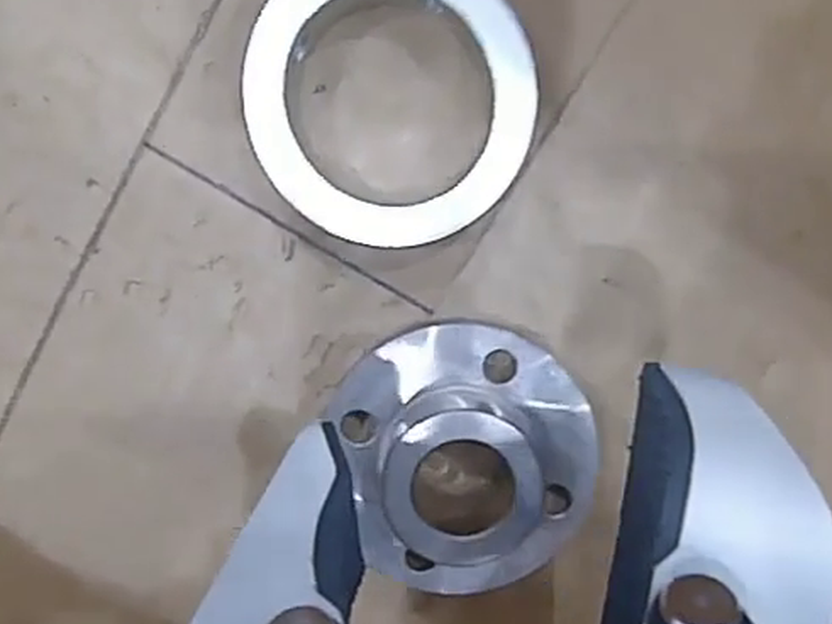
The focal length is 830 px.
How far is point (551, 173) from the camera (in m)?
0.162
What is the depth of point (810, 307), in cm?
17.5
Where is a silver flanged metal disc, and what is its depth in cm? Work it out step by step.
Location: (463, 426)
Edge pixels: (435, 323), (504, 583)
Size in the image = sqrt((504 - 435)^2 + (583 - 323)^2) = 269 px
Real size ≈ 5.4 cm
Distance = focal length * real size / size in the image = 830 * 5.4 / 269 = 16.7 cm
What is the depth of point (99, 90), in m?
0.150
